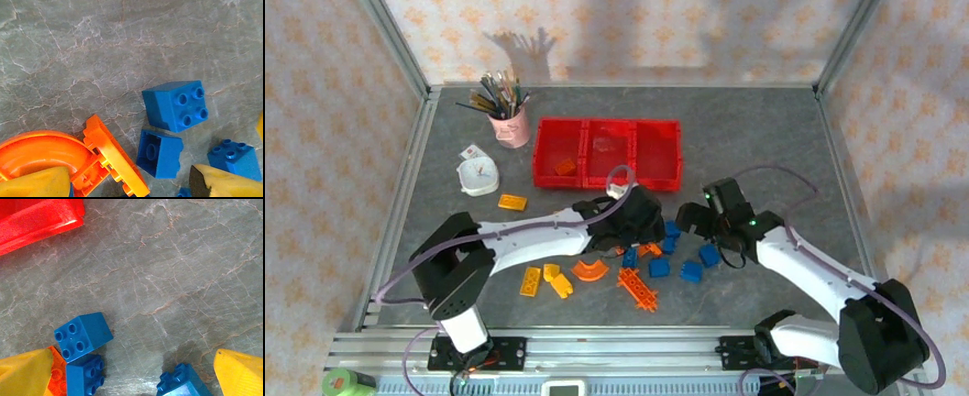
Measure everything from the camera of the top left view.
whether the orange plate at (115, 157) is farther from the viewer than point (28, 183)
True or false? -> true
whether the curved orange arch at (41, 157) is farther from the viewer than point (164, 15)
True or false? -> false
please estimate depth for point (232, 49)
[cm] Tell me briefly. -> The camera sees point (232, 49) at a depth of 22.5 cm.
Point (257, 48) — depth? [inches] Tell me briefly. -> The range from the camera to point (257, 48) is 9.6 in.
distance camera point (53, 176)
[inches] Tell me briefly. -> Point (53, 176) appears at a camera distance of 3.1 in.
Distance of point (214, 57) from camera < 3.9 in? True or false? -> false
